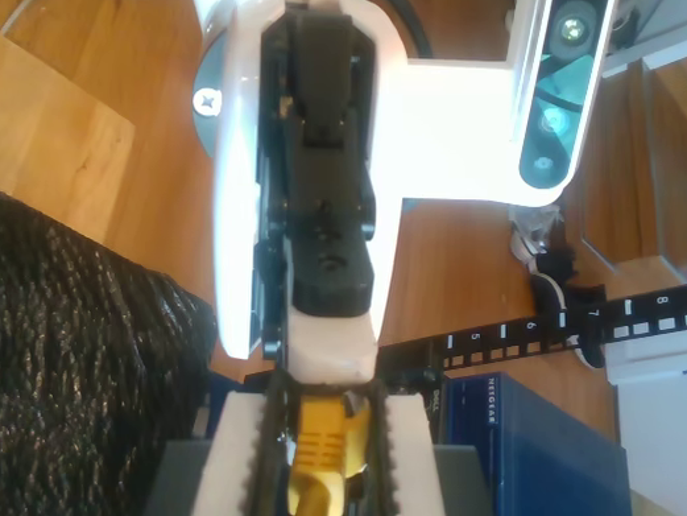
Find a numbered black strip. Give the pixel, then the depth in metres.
(636, 313), 0.52 m
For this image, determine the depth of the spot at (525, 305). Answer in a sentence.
Its depth is about 2.90 m.
